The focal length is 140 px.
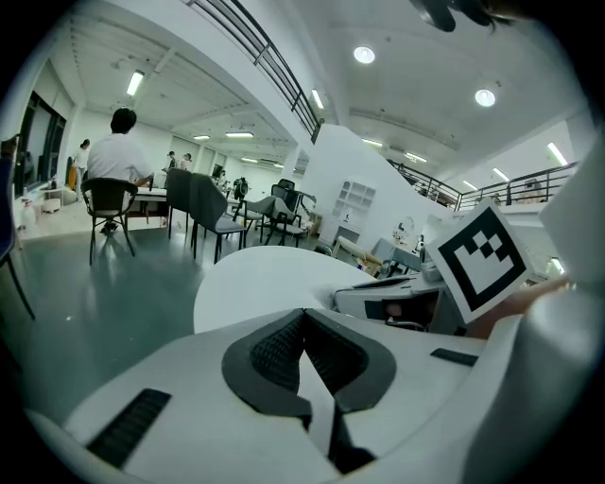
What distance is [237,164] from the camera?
5461 millimetres

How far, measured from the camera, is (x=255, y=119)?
3055mm

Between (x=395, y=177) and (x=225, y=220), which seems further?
(x=395, y=177)

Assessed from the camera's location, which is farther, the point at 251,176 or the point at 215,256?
the point at 251,176

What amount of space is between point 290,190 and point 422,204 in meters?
3.84

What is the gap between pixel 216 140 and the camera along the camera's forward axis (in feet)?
14.36

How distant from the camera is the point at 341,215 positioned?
4.11 meters

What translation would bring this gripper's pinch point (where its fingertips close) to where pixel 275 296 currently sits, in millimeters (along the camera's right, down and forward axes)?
(-53, 44, 120)

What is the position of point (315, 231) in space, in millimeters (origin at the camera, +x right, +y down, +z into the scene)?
(398, -245, 4344)

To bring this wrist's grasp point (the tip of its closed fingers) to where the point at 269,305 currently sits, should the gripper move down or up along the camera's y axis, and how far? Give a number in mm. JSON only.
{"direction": "down", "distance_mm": 49}

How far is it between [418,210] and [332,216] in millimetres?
2603

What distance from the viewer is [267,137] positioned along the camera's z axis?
13.437 feet

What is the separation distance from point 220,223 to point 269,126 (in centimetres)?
367.6

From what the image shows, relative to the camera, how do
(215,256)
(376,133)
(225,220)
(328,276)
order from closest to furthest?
(328,276)
(215,256)
(225,220)
(376,133)

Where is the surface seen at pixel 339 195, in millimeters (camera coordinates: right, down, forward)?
(1123, -1315, 4096)

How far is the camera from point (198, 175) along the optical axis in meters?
0.91

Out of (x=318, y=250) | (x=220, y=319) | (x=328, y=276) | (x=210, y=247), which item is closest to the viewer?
(x=220, y=319)

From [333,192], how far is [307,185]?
876mm

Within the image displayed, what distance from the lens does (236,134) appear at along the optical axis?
355.4cm

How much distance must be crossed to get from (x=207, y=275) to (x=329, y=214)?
165.98 inches

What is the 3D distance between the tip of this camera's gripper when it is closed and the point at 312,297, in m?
0.16

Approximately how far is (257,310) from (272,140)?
5278 mm

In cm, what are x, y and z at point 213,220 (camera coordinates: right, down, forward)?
(-69.0, -14.3, 100.1)

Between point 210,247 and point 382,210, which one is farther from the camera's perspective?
point 382,210

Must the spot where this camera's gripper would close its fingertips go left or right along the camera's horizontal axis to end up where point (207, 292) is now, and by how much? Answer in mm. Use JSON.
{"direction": "left", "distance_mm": 145}

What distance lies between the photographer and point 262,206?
1892mm

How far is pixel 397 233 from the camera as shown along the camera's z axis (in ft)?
5.49
